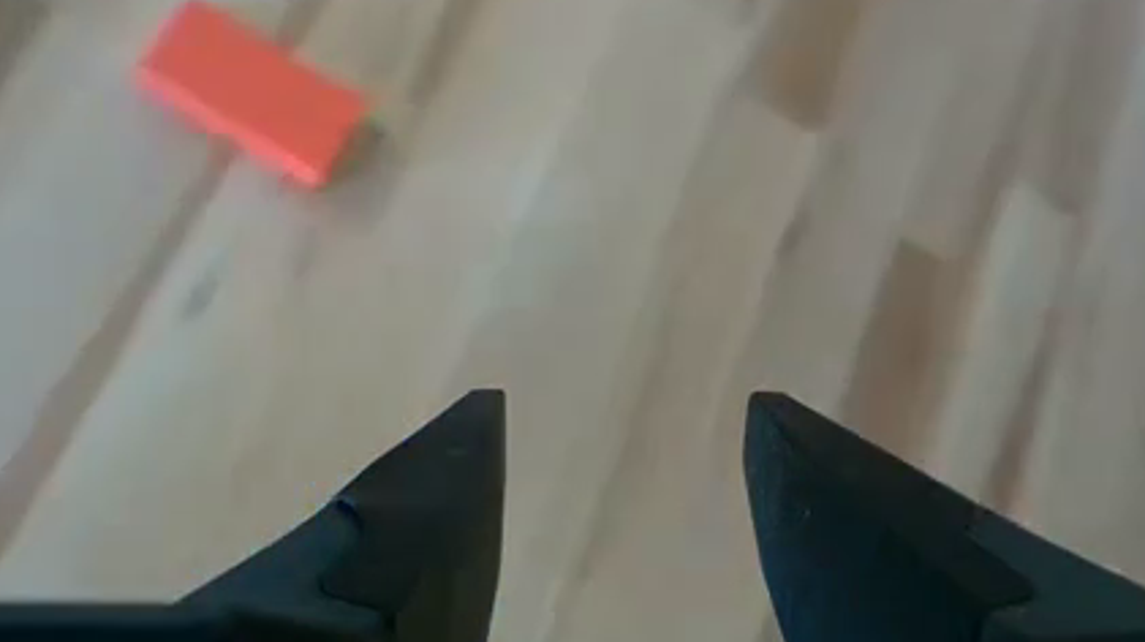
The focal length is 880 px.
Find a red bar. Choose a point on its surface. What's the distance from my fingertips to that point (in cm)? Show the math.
Where the fingertips would meet: at (642, 436), depth ≈ 11.0 cm
Red bar: at (251, 93), depth ≈ 26.0 cm
Ahead = object depth − fingertip depth = 26.0 − 11.0 = 15.0 cm
Right of the fingertips ≈ -10.2 cm
Down from the fingertips ≈ -7.5 cm
Total distance = √(ahead² + right² + down²) = √(15.0² + (-10.2)² + (-7.5)²) = 19.6 cm
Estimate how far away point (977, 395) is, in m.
0.345
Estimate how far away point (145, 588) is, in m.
0.246
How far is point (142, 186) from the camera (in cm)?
26.1
